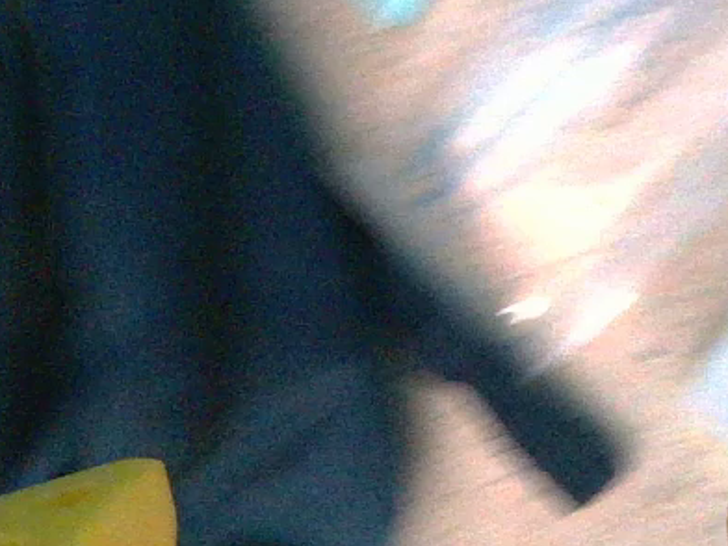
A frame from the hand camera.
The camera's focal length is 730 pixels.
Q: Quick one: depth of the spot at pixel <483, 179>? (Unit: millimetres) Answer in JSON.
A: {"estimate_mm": 194}
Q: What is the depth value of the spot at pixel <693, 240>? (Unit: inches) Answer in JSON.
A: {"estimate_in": 6.4}
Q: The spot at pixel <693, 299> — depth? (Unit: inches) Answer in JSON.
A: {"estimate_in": 6.5}
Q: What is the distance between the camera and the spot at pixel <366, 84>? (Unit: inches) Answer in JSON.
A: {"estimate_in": 8.3}
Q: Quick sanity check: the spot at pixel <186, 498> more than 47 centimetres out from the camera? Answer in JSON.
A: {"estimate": false}
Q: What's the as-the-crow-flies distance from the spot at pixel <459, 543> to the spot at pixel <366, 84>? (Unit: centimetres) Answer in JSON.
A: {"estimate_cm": 13.8}
